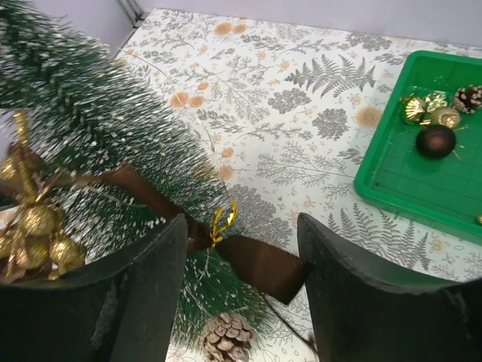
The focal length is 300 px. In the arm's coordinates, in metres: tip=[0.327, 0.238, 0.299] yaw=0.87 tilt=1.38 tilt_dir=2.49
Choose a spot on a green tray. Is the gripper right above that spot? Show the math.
Green tray: pixel (437, 194)
Spot straight below the gripper: (300, 297)
Gap right in the picture ≈ 0.198 m
Gap up in the picture ≈ 0.121 m
Picture right, in the arm's axes = (cos(yaw), sin(yaw)) = (cos(0.87), sin(0.87)) = (0.645, 0.764)
Picture up, in the arm's axes = (-sin(yaw), cos(yaw)) = (-0.764, 0.645)
Move = gap right · picture right + gap up · picture up = 0.198 · (0.645, 0.764) + 0.121 · (-0.764, 0.645) = (0.035, 0.229) m
Target = tip + move = (0.327, 0.238) + (0.035, 0.229) = (0.362, 0.467) m
Length of the move = √(0.035² + 0.229²) = 0.232 m
Lined up (within 0.02 m)? 0.232 ≥ 0.02, so no
